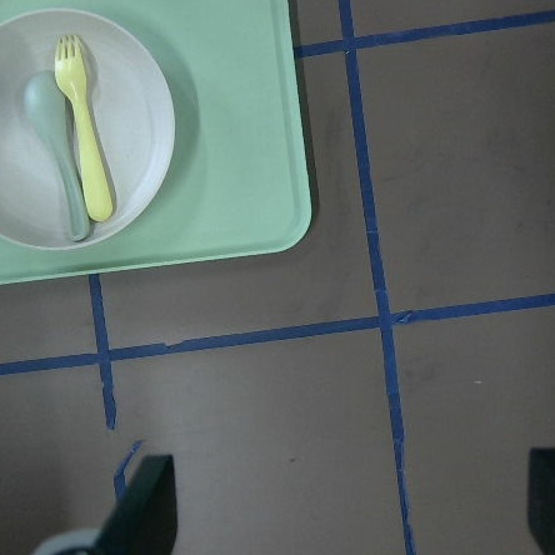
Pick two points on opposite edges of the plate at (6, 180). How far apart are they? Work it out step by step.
Physical span ≈ 19.9 cm
Edges: (57, 9), (57, 248)
Span in pixels = 248 - 9 = 239 px
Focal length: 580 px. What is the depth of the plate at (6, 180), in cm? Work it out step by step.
Distance from the camera = focal length * physical span / span in pixels = 580 * 19.9 / 239 = 48.3 cm
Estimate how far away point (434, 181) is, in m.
0.49
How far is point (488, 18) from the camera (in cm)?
49.3
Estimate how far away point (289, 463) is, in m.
0.50
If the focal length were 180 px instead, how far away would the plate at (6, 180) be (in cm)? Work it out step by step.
Distance from the camera = focal length * physical span / span in pixels = 180 * 19.9 / 239 = 15.0 cm
